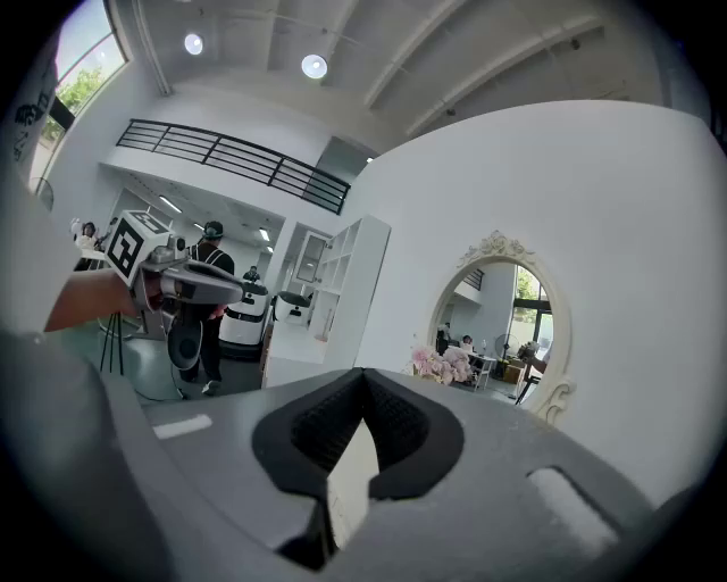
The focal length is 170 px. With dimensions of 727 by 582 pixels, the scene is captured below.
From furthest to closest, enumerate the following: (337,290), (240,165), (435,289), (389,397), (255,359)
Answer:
1. (240,165)
2. (255,359)
3. (337,290)
4. (435,289)
5. (389,397)

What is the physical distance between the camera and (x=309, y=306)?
2417 mm

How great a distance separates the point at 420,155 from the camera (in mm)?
1221

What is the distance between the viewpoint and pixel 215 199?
2566mm

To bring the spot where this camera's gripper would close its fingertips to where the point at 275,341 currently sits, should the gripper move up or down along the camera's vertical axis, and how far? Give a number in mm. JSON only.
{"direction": "down", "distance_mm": 399}

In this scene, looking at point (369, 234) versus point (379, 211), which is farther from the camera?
point (379, 211)

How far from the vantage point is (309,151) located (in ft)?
10.834

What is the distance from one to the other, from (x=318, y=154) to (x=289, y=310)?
3.635 m

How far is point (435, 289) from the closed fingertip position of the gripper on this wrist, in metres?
0.705

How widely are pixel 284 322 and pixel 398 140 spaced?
17.692 feet

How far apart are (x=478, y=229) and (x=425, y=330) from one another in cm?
48.7

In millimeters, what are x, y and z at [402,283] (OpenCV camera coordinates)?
(231, -17, 1008)

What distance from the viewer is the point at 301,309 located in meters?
2.372

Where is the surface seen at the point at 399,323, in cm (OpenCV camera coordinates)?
(19.7, 20.5, 93.1)

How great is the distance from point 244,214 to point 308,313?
2.823m

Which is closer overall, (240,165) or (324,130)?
(240,165)

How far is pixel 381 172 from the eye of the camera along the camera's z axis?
200.5cm

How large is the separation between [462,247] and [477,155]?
0.549m

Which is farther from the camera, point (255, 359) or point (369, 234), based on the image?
point (255, 359)

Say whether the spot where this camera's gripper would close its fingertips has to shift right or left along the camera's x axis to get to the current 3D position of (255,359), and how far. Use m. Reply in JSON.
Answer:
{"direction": "left", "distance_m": 1.516}

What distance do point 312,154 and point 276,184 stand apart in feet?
3.937

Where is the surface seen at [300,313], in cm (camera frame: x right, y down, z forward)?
(-90.8, 38.4, 236.6)

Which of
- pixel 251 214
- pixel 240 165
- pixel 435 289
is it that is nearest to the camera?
pixel 435 289

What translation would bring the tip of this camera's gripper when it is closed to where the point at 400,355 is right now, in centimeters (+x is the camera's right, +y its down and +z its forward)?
(19.6, 30.2, 73.6)

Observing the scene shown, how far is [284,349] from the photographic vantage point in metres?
1.167

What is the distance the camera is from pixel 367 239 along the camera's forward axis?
125.9 centimetres

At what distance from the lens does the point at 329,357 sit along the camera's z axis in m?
1.146
